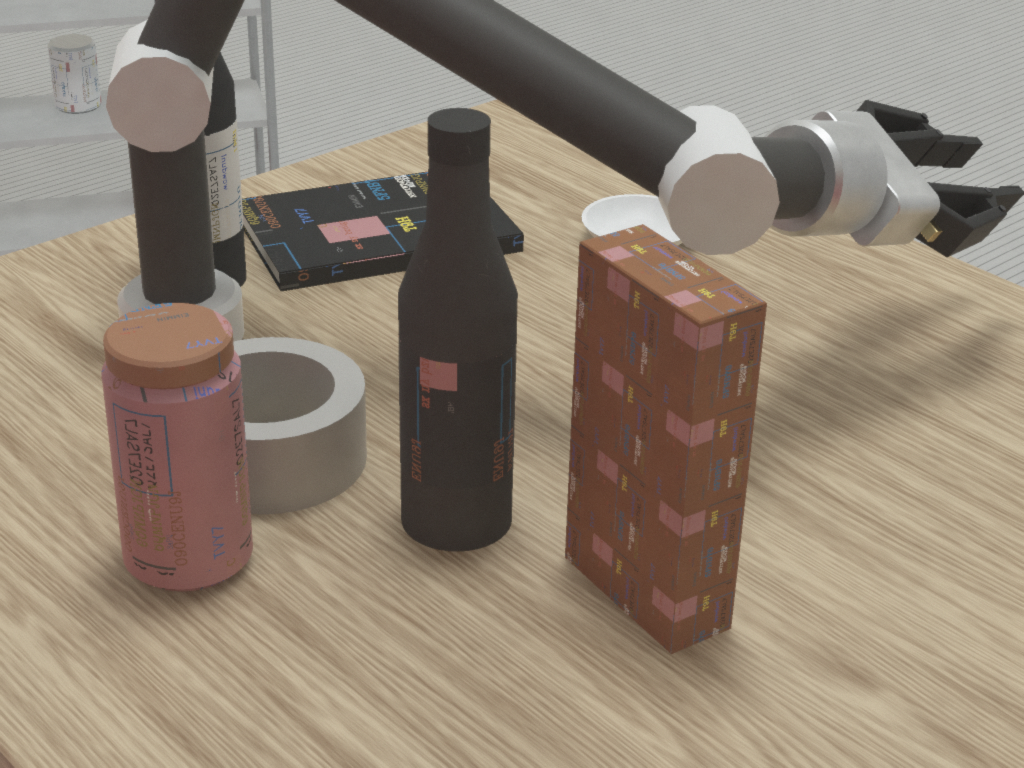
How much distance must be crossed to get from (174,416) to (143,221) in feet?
0.829

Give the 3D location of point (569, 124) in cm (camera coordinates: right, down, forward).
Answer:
(3.0, -13.6, 91.9)

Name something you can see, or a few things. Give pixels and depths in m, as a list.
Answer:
- jar (177, 445): 0.835 m
- bottle (457, 351): 0.858 m

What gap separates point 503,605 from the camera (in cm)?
88.4

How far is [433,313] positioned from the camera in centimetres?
85.1

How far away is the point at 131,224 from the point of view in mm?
1243

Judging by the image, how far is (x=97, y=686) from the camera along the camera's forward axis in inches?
32.49

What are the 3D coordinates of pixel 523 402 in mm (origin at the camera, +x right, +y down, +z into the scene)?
(7, 11, 1050)

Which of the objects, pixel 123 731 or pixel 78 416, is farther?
pixel 78 416

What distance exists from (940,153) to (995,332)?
0.127 metres

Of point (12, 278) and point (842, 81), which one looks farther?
point (842, 81)

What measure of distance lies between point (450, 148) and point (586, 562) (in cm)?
22.7

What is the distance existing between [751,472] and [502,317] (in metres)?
0.209

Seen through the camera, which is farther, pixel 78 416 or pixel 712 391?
pixel 78 416

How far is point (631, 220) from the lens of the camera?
125.5cm

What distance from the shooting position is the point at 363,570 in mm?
906

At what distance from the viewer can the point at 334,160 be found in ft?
4.413

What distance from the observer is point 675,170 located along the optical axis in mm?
894
